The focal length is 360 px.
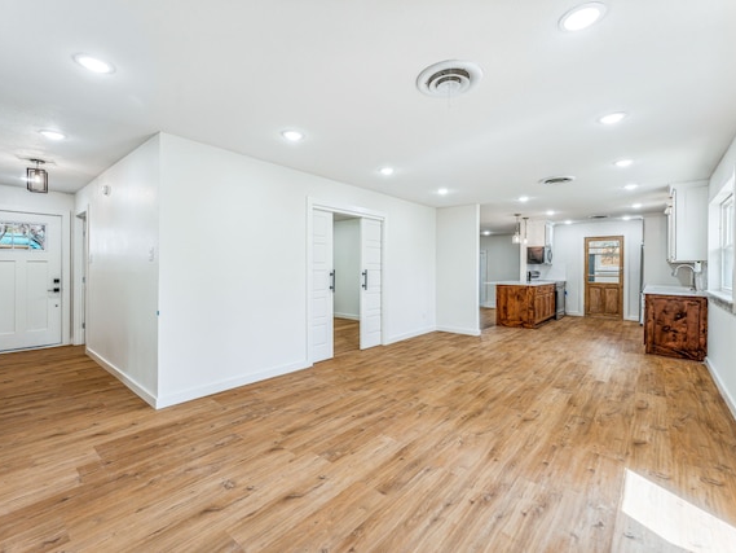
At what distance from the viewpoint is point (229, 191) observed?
12.0ft

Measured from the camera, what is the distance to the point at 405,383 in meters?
3.96

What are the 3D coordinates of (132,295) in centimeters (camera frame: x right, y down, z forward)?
(-246, 20, 362)

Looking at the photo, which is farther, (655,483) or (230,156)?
(230,156)

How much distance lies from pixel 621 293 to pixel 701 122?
698cm

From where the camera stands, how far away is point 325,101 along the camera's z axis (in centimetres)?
259

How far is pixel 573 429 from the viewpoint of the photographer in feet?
9.47

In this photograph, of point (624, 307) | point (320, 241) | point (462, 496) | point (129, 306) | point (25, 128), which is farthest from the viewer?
point (624, 307)

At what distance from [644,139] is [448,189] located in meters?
2.52

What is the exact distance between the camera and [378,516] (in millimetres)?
1845

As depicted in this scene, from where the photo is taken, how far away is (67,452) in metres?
2.41

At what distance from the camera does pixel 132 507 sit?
1868mm

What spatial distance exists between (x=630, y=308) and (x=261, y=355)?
29.0 ft

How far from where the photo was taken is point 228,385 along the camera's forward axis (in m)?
3.64

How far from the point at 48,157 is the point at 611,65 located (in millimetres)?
5191

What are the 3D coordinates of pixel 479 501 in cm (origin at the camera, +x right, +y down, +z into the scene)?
(60, 123, 198)

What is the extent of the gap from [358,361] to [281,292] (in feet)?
4.88

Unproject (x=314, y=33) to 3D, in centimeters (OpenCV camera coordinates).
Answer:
(-28, -126, 183)

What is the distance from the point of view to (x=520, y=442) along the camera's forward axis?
2659mm

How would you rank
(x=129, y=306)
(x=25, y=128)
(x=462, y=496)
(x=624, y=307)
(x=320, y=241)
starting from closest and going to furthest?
1. (x=462, y=496)
2. (x=25, y=128)
3. (x=129, y=306)
4. (x=320, y=241)
5. (x=624, y=307)

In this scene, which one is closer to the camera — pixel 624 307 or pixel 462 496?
pixel 462 496

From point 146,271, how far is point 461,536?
10.8 feet

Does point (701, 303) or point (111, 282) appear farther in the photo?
point (701, 303)
